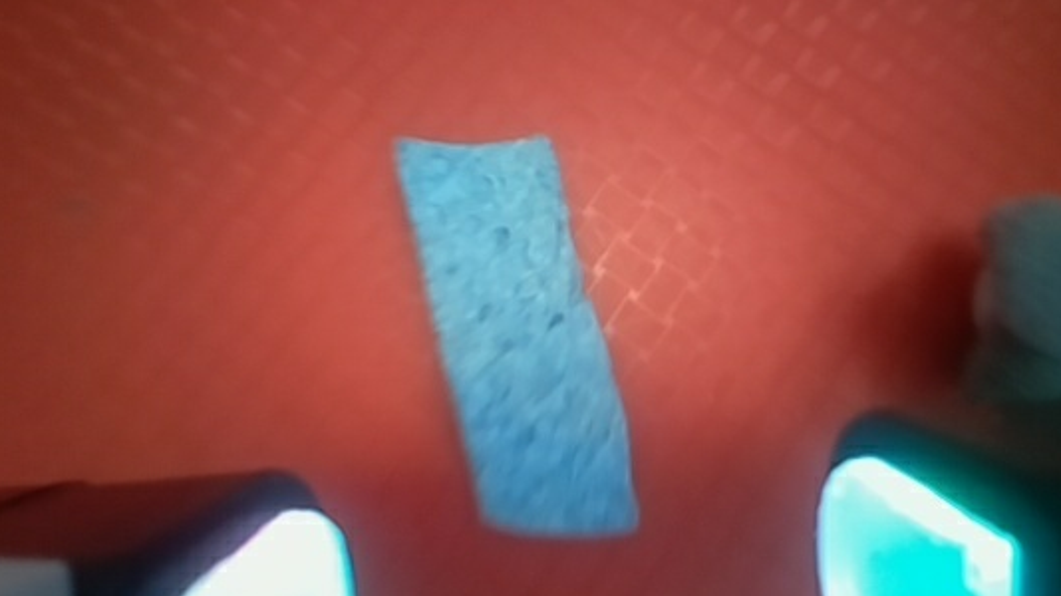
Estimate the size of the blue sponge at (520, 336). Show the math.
Real span ≈ 6.6 cm
Endpoints: (472, 146), (571, 535)
Apparent span = √((571 − 472)² + (535 − 146)²) = 401 px
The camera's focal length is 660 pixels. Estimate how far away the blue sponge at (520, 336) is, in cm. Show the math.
Depth = focal length × real span / apparent span = 660 × 6.6 / 401 = 10.9 cm
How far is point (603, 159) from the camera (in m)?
0.131
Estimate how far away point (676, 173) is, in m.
0.132
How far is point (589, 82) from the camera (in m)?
0.134
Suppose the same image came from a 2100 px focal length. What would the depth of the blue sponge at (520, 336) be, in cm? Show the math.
Depth = focal length × real span / apparent span = 2100 × 6.6 / 401 = 34.6 cm
